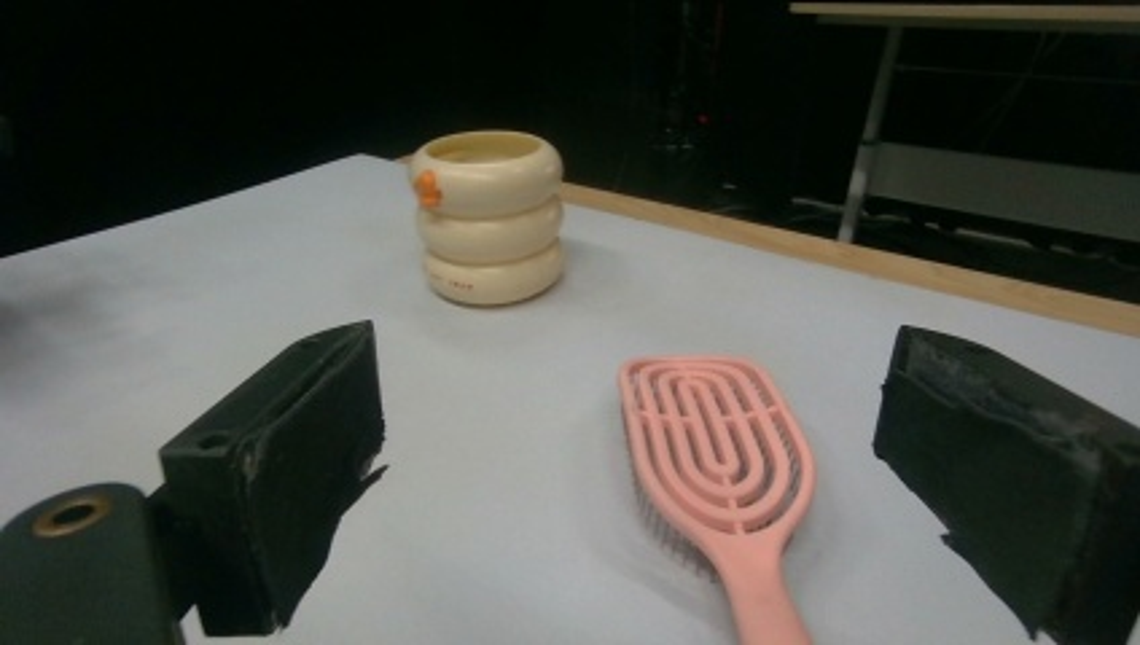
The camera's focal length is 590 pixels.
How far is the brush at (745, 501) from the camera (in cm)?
22.0
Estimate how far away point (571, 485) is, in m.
0.27
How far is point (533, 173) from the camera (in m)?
0.36
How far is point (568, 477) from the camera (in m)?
0.27
